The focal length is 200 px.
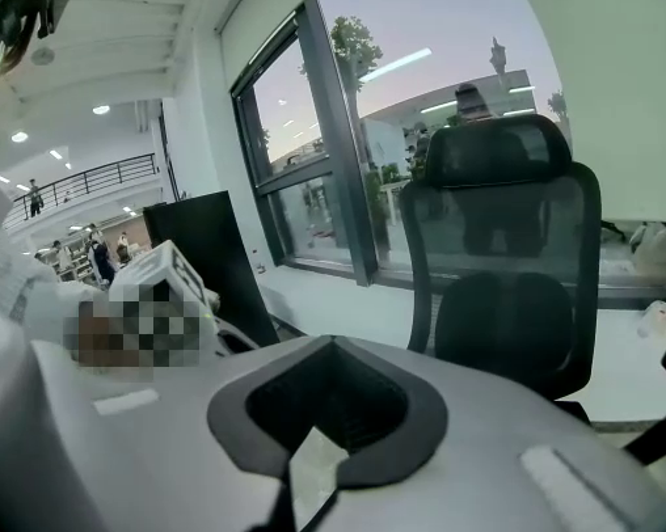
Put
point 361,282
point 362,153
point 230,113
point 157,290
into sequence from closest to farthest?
point 157,290
point 362,153
point 361,282
point 230,113

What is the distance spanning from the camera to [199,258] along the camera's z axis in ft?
2.650

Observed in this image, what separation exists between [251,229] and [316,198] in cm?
66.8

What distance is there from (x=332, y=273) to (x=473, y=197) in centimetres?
94.5

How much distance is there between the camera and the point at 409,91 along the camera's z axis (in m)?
0.550

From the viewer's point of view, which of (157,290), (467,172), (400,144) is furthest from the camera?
(400,144)

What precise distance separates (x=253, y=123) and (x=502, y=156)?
157.2 centimetres

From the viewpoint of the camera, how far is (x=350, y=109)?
0.751m

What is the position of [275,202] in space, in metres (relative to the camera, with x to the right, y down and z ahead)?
(-0.474, -0.515, 1.541)

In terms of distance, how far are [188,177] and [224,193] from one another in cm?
168.9

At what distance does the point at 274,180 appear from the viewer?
1.275 metres

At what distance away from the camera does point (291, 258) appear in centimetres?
163.5

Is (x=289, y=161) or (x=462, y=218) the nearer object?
(x=462, y=218)

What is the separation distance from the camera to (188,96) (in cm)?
118.1

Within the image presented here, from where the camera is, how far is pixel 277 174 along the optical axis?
1.226 m

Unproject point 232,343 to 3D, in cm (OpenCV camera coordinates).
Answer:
(-12.7, 10.1, 23.5)

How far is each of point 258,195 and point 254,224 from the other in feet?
0.785

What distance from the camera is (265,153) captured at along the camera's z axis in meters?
1.280

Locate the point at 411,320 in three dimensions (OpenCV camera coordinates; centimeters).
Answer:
(30.8, 22.2, 75.5)

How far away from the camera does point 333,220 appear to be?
117.3 cm

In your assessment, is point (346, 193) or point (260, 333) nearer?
point (346, 193)

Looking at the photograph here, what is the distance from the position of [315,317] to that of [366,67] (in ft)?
4.056
